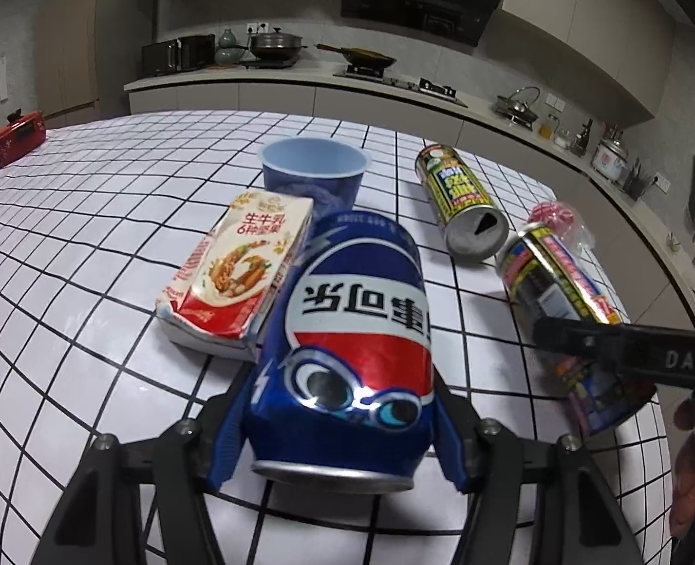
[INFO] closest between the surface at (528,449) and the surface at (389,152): the surface at (528,449)
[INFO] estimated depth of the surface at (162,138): 13.2 inches
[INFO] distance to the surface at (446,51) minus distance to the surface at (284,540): 52.3 inches
